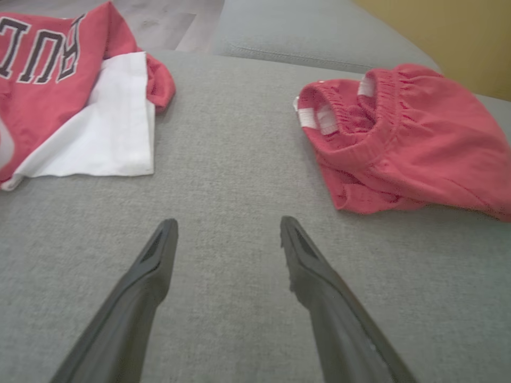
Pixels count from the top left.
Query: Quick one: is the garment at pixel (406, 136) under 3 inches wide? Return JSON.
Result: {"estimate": false}
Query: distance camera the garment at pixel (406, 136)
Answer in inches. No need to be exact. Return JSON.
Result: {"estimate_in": 7}
